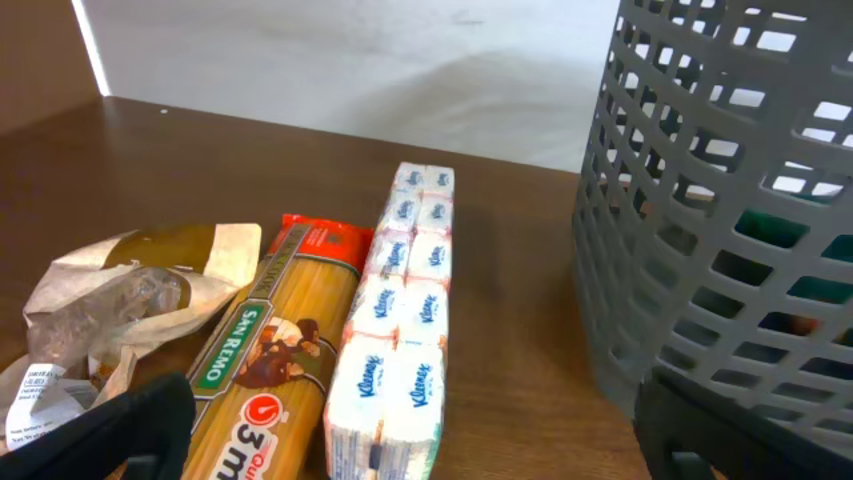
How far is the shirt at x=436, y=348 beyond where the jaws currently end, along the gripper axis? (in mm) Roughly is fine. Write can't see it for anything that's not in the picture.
can't see it
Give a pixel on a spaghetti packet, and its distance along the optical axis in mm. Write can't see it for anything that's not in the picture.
x=267, y=360, 254 mm
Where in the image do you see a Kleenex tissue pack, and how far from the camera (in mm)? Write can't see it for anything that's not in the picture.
x=399, y=307, 249 mm
